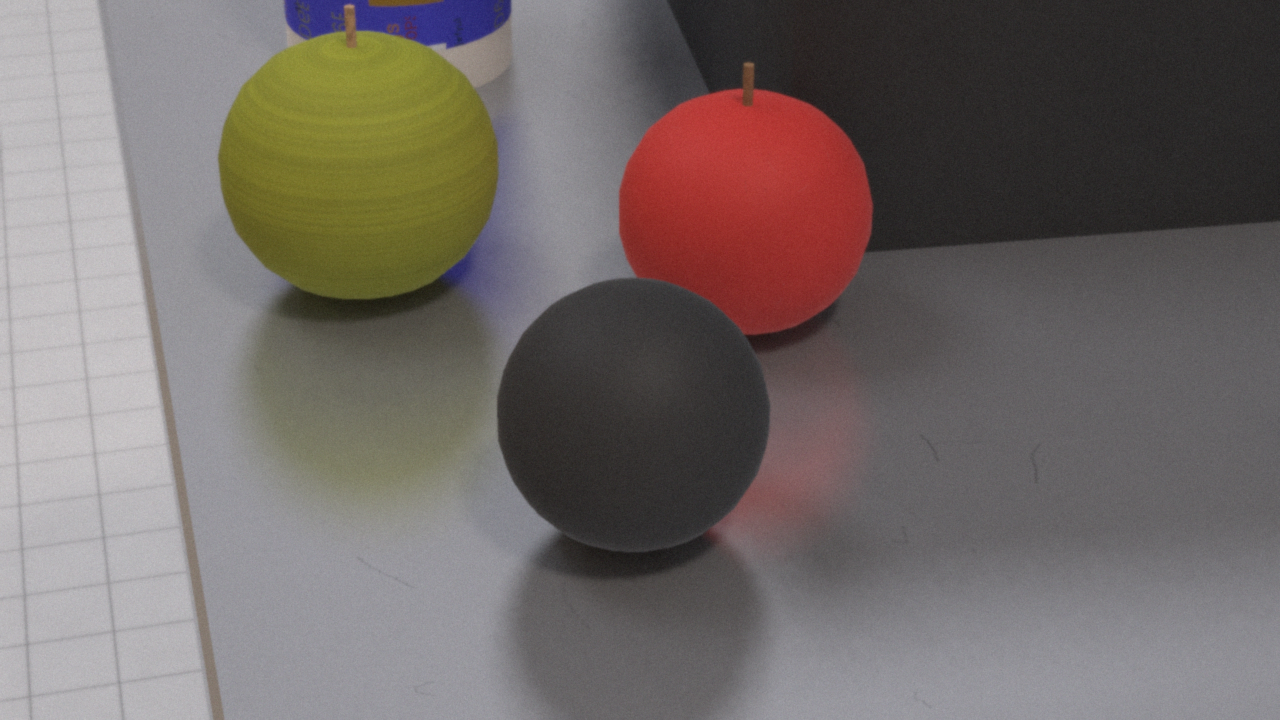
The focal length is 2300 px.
1. Guess how far the surface at (1226, 23) is from the lens.
[a] 121 centimeters
[b] 250 centimeters
[c] 58 centimeters
c
2. Let me know the depth of the ball at (633, 415).
[a] 82 centimeters
[b] 45 centimeters
[c] 151 centimeters
[d] 24 centimeters
b
3. Find the depth of the surface at (1058, 46).
[a] 58 centimeters
[b] 126 centimeters
[c] 27 centimeters
a
4. Please tell me the depth of the surface at (674, 277) as seen from the camera.
[a] 33 centimeters
[b] 54 centimeters
b
5. What depth does the camera see the surface at (205, 246) at?
[a] 123 centimeters
[b] 60 centimeters
b
6. Work out how far the surface at (1099, 87) is from the camera's viewpoint.
[a] 87 centimeters
[b] 59 centimeters
b
